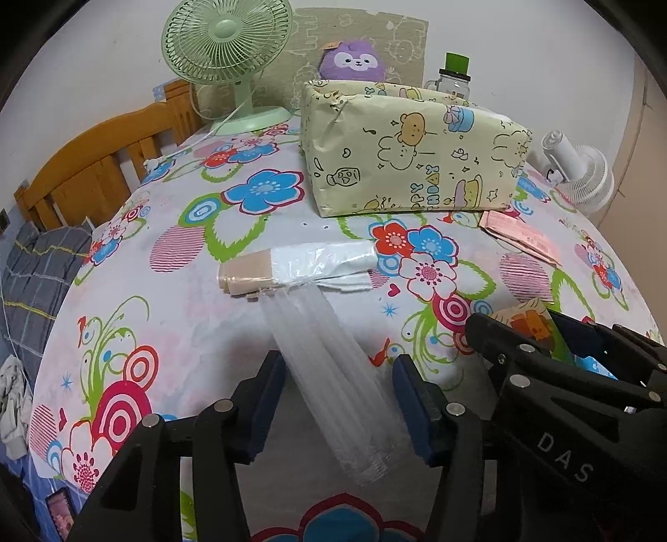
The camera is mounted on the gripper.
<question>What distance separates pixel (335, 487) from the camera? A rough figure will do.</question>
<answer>9 cm</answer>
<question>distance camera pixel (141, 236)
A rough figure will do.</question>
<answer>20 cm</answer>
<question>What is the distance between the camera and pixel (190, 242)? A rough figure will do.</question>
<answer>19 cm</answer>
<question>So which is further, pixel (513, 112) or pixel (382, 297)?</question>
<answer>pixel (513, 112)</answer>
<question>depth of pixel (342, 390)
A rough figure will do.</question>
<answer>10 cm</answer>
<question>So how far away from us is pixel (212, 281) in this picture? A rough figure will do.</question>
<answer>16 cm</answer>
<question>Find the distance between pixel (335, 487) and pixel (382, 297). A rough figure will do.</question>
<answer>11 cm</answer>
